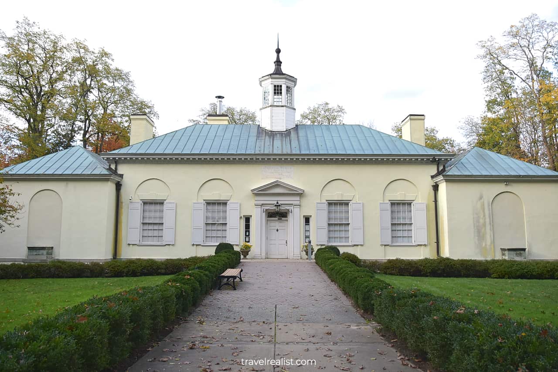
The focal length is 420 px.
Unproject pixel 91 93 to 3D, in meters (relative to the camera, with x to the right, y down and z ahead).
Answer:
(-14.39, -7.14, 32.16)

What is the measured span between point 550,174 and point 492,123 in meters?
10.5

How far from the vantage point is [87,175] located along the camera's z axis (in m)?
19.4

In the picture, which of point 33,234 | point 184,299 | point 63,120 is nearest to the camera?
point 184,299

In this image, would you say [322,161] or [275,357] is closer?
[275,357]

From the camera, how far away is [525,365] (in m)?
4.10

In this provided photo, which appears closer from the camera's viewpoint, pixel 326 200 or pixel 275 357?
pixel 275 357

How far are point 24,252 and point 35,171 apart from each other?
149 inches

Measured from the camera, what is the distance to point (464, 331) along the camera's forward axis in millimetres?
5133

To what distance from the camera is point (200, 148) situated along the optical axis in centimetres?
2123

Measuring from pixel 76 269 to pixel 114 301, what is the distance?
1015 cm

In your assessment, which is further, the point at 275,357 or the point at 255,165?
the point at 255,165

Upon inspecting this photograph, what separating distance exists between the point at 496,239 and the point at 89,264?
1747 cm

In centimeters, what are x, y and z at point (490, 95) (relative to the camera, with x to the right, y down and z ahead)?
(1561, -670, 3094)

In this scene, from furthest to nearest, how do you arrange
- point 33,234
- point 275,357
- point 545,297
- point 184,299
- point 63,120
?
point 63,120, point 33,234, point 545,297, point 184,299, point 275,357

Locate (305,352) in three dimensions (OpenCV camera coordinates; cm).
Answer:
(42, 262, 659)

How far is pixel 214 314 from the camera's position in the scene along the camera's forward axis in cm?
934

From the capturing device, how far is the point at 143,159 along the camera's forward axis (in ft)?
67.4

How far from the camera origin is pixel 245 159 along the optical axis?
20547 millimetres

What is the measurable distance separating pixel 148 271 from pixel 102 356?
11.0m

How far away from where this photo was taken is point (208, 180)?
67.6ft

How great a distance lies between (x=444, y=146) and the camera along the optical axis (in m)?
38.7

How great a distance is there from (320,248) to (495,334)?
14759 mm
